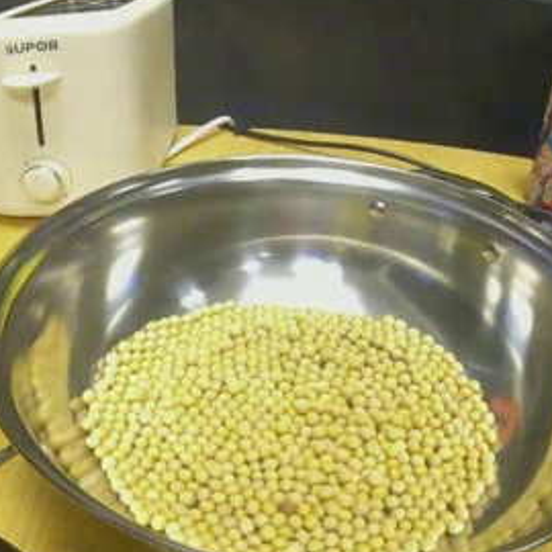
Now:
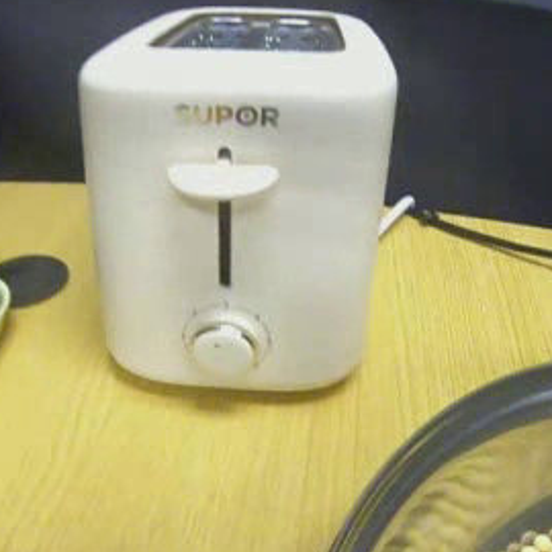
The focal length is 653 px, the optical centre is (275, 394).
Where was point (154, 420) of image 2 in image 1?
[4, 238]
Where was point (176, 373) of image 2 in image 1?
[19, 205]
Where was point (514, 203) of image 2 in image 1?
[327, 120]
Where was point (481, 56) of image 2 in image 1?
[299, 16]
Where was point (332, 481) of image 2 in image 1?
hidden
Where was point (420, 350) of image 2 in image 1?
hidden
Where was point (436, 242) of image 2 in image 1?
[240, 143]
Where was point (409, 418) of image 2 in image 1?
hidden
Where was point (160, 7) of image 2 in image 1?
out of view
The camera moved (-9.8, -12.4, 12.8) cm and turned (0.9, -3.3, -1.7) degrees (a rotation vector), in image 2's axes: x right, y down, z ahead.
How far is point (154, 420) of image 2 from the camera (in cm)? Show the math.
Match in image 1: (4, 238)
Lens distortion: too large to triangulate
Depth by eye ≈ 26.8 cm
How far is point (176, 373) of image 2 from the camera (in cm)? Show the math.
Match in image 1: (19, 205)
Lens distortion: too large to triangulate
Depth by eye ≈ 26.8 cm
